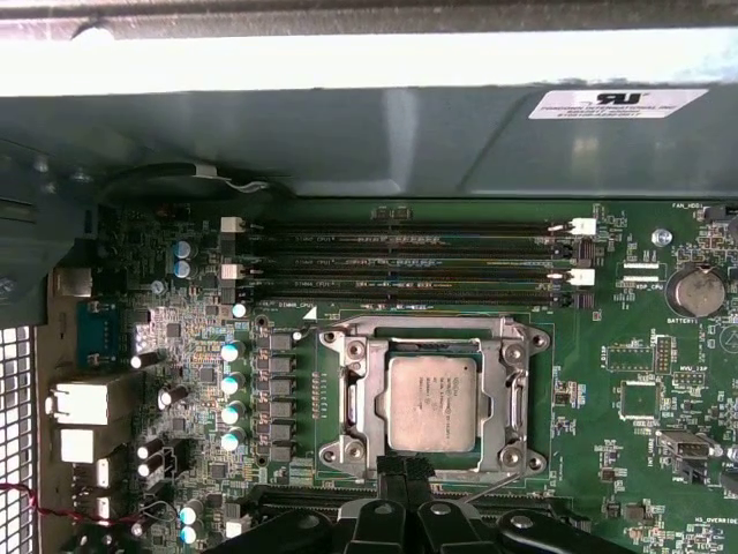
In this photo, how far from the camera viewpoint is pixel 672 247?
19.9 cm

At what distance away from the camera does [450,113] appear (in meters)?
0.102

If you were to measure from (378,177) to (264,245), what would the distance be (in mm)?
63

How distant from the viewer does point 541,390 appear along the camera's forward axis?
8.05 inches

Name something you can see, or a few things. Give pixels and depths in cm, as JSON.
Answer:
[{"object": "silver frame cover", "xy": [361, 398], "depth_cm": 20.4}, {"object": "grey case wall", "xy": [346, 146], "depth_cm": 13.9}, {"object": "dull silver square cpu", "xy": [431, 401], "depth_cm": 20.0}]

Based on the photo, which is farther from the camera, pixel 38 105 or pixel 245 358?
pixel 245 358

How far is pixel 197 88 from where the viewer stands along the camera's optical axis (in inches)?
2.39

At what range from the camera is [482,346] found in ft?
0.651

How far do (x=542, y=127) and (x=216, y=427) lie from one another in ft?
0.621

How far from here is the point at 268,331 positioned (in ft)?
0.698

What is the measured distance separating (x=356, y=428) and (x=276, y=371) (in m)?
0.045

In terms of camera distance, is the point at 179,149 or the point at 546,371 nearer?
the point at 179,149

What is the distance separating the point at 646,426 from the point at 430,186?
144 millimetres

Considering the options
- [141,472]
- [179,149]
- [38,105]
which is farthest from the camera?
[141,472]

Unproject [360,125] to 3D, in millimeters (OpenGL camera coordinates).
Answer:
(-2, 41, -117)

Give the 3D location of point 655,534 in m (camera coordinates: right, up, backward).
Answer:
(0.129, -0.113, -0.203)

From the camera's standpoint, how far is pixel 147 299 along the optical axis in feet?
0.711

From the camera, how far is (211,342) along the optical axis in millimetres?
215
